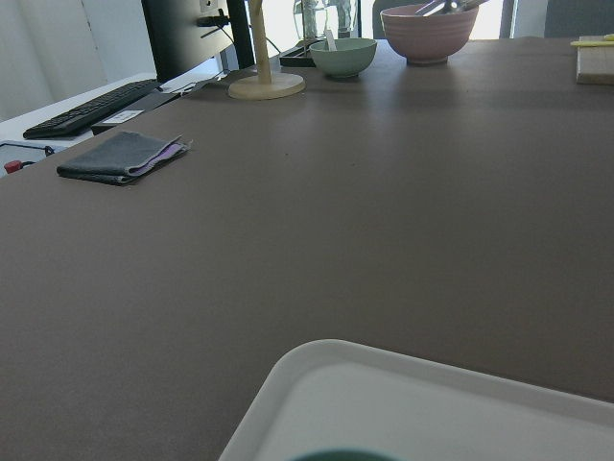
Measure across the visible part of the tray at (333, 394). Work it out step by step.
True size ≈ 17.2 cm
Edges: (254, 400), (593, 400)
Size in the image = 593 − 254 = 339 px
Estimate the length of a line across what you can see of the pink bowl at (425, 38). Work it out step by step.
True size ≈ 16.4 cm
Edges: (385, 34), (469, 34)
Size in the image = 469 − 385 = 84 px
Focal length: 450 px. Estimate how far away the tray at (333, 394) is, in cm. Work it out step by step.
Depth = focal length × true size / size in the image = 450 × 17.2 / 339 = 22.8 cm
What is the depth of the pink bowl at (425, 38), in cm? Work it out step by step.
Depth = focal length × true size / size in the image = 450 × 16.4 / 84 = 87.9 cm
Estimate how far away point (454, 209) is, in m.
0.412
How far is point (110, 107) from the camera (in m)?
1.151
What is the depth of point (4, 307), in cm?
34.8
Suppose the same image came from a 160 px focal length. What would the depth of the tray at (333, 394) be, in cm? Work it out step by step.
Depth = focal length × true size / size in the image = 160 × 17.2 / 339 = 8.1 cm
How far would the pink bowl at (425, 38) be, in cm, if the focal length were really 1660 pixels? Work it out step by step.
Depth = focal length × true size / size in the image = 1660 × 16.4 / 84 = 324.1 cm
